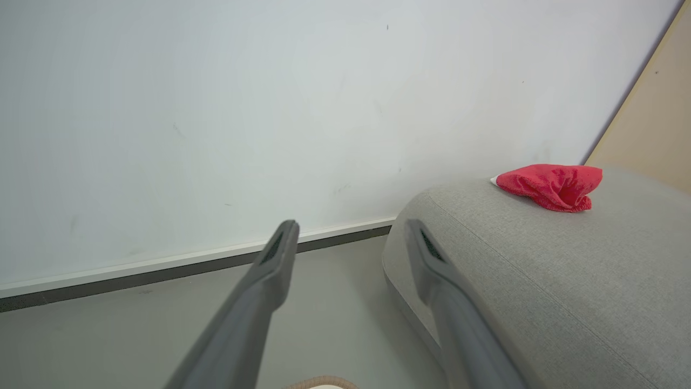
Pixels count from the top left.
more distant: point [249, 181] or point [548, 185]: point [249, 181]
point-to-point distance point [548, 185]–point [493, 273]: 20.7 centimeters
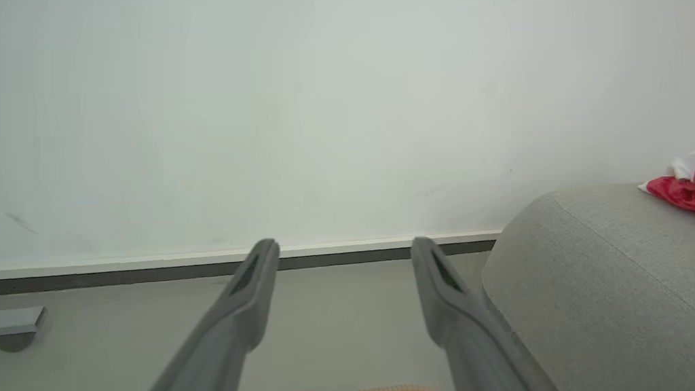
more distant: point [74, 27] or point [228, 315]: point [74, 27]
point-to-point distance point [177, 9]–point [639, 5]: 86.2 centimeters
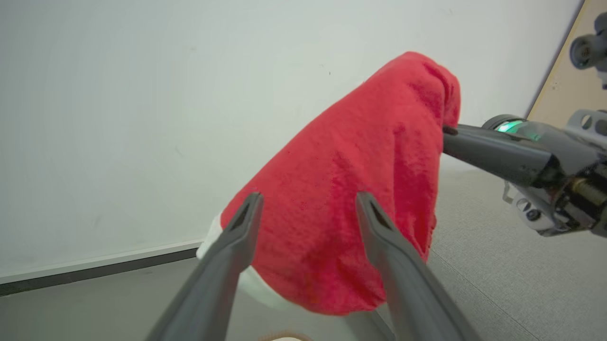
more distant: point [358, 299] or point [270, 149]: point [270, 149]
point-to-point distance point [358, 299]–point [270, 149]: 61.0 centimeters
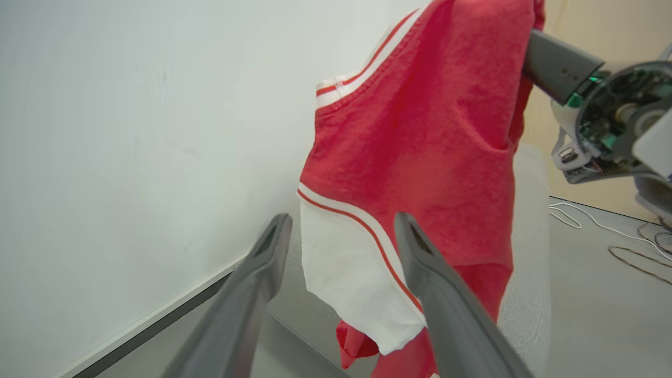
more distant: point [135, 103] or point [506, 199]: point [135, 103]
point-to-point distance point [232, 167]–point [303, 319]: 43.9 centimeters
